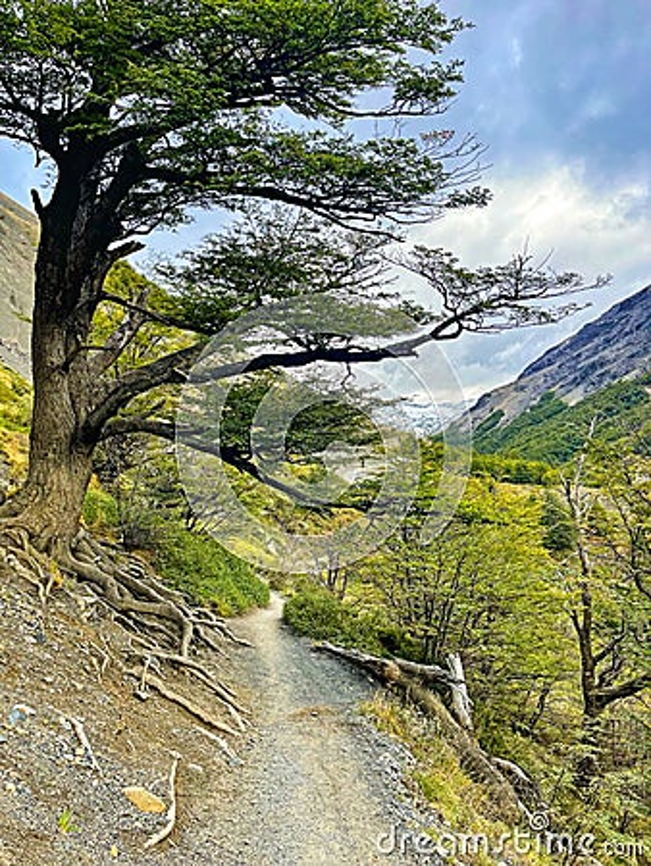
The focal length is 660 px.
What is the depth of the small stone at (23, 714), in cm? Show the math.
Edges: (8, 715), (34, 715)
Actual size ~ 17.3 cm
Size in pixels = 34 - 8 = 26 px
Depth = focal length * actual size / size in pixels = 660 * 17.3 / 26 = 439.2 cm
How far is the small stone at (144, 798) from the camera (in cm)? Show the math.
Edges: (123, 788), (164, 812)
Actual size ~ 30.4 cm
Size in pixels = sqrt((164 - 123)**2 + (812 - 788)**2) = 48 px
Depth = focal length * actual size / size in pixels = 660 * 30.4 / 48 = 418.0 cm
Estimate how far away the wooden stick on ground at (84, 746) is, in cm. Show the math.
Edges: (73, 718), (98, 773)
Actual size ~ 41.6 cm
Size in pixels = sqrt((98 - 73)**2 + (773 - 718)**2) = 60 px
Depth = focal length * actual size / size in pixels = 660 * 41.6 / 60 = 457.6 cm
